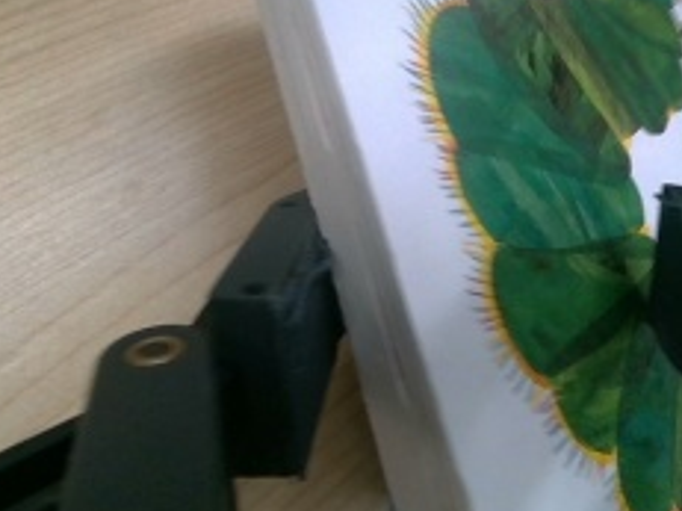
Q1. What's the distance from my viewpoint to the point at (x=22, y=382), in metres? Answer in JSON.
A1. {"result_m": 0.145}

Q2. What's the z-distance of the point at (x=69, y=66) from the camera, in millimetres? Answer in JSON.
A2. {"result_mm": 156}

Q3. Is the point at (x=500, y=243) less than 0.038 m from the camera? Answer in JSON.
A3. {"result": false}

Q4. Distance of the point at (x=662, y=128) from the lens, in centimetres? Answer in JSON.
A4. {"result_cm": 13.1}

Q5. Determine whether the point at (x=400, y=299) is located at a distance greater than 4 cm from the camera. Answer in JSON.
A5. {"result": true}

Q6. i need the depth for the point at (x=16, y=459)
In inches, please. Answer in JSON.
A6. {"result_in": 2.7}

